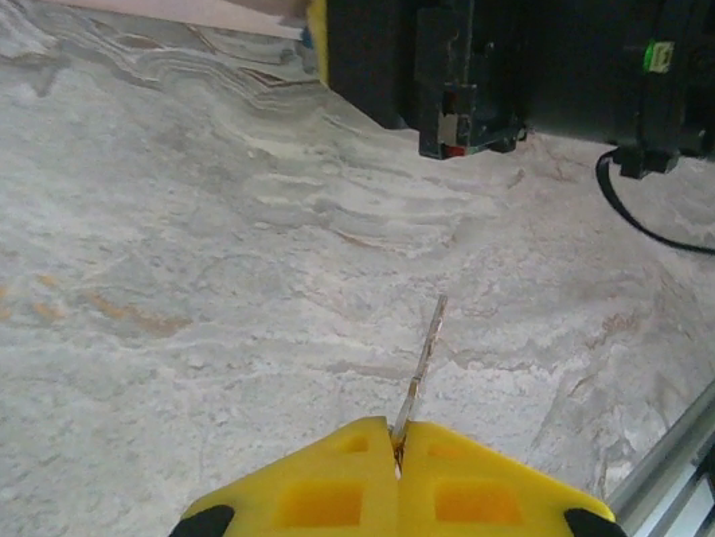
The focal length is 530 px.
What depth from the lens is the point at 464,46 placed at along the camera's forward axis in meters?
0.13

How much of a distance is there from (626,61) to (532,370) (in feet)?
0.65

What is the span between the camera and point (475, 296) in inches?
10.86

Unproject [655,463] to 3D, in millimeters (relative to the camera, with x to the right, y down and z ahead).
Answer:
(199, 130, 340)

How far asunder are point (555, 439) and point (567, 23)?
0.742 feet

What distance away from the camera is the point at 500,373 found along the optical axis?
273 mm

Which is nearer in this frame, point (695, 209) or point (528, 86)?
point (528, 86)

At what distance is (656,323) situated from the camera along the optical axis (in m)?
0.38

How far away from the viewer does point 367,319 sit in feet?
0.76

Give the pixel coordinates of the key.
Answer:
(424, 365)

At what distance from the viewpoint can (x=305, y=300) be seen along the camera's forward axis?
21.7cm

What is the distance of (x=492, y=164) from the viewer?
1.023 ft

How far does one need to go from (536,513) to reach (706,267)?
0.51 m

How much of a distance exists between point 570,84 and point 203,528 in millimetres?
135

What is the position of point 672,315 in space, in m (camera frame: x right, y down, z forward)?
(0.250, 0.038, 0.402)

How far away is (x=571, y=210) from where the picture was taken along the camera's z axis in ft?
1.15

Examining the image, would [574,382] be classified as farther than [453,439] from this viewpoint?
Yes

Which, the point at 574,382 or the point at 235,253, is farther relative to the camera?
the point at 574,382
